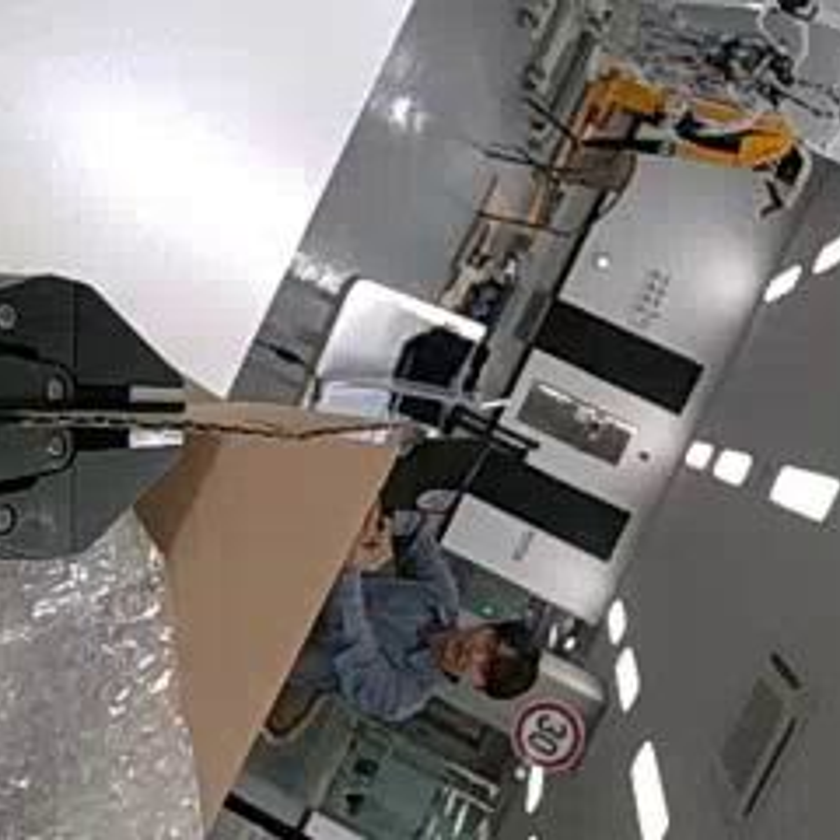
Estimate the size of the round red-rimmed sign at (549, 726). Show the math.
Real size ≈ 45.8 cm
Edge pixels: (549, 701), (549, 771)
Apparent size = 771 - 701 = 70 px
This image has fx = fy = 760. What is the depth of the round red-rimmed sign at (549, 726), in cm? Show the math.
Depth = focal length · real size / apparent size = 760 · 45.8 / 70 = 497.3 cm
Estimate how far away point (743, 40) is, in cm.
360.0
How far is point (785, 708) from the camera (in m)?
3.863
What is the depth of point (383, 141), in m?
2.764
